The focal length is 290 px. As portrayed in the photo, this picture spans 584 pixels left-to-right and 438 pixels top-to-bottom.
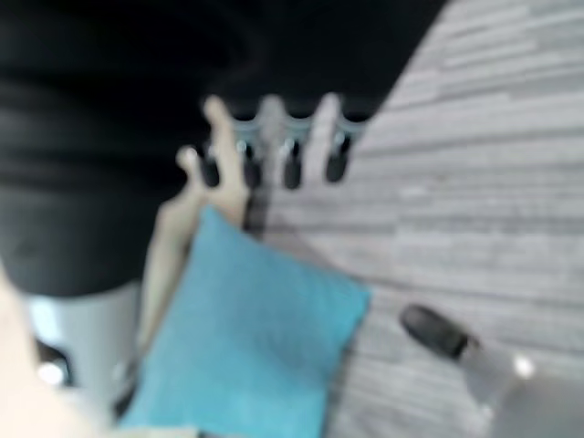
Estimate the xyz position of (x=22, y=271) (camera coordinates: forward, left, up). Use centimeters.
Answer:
(9.7, 8.6, -1.3)

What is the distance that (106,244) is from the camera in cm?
9.7

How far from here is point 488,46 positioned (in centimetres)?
58.2

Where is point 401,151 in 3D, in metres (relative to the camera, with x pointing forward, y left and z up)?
(0.595, -0.255, 0.167)

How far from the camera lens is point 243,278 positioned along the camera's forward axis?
453 millimetres

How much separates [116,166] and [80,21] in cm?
3.4

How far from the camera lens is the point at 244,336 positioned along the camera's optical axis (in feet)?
1.429

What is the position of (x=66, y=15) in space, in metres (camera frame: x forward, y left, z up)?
(0.050, 0.037, 0.038)

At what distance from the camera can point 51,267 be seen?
0.321 feet

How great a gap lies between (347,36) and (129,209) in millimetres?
76

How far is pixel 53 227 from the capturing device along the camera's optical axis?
8.6 cm

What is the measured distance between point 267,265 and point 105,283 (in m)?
0.369

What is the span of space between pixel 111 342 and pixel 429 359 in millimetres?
481

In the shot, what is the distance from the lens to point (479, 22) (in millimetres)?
612

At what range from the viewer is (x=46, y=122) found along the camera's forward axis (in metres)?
0.064

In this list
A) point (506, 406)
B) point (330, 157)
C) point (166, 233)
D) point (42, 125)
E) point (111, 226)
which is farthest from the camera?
point (166, 233)

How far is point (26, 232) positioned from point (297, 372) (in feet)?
1.459

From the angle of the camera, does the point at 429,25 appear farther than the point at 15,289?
No

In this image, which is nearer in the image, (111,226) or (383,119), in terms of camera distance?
(111,226)

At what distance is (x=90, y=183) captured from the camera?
7.8 centimetres

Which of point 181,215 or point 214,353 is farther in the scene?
point 181,215

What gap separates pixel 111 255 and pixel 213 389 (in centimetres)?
39.3

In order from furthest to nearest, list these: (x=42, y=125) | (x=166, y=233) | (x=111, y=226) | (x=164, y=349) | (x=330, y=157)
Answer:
(x=166, y=233), (x=164, y=349), (x=330, y=157), (x=111, y=226), (x=42, y=125)
